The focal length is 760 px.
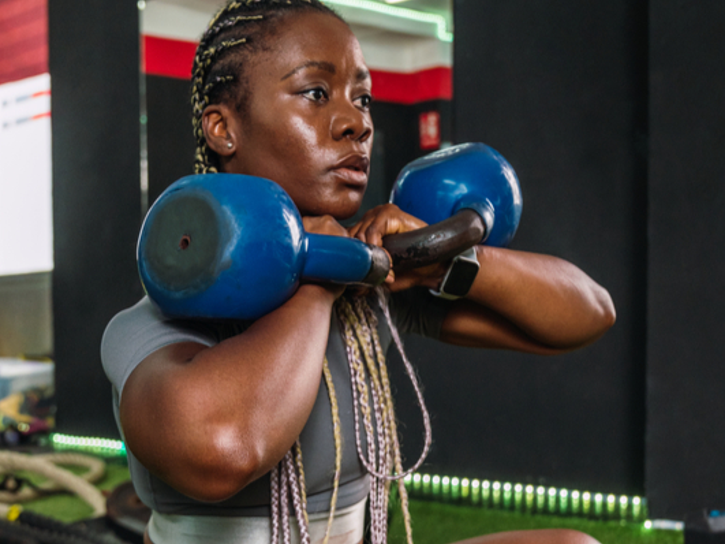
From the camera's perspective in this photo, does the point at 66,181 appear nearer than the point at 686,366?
No

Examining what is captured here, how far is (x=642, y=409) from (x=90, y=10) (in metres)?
3.13

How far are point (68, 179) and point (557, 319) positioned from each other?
3.34 m

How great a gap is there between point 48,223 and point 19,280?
1.41 feet

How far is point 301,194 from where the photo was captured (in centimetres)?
102

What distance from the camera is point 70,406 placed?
3.90 metres

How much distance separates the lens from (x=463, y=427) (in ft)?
8.90

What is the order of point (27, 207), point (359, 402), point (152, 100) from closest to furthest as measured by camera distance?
point (359, 402)
point (152, 100)
point (27, 207)

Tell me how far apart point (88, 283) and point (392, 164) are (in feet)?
6.27

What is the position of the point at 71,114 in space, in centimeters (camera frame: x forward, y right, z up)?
(386, -149, 81)

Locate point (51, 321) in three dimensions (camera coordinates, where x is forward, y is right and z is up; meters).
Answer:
(4.69, -1.94, -0.31)

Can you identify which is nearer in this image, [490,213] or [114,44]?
[490,213]

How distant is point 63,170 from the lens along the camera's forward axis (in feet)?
12.8

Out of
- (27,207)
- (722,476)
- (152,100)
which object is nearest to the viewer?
(722,476)

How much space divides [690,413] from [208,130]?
5.81 feet

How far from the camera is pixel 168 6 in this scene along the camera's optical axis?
11.0 feet

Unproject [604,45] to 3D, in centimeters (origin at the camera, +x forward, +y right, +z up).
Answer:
(243, 77, 72)

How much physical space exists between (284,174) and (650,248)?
1.58m

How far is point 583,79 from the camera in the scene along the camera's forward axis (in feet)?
8.10

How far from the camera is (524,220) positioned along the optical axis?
101 inches

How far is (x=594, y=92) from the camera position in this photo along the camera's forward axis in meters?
2.46

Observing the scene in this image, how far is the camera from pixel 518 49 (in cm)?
257

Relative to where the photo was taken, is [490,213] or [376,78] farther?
[376,78]
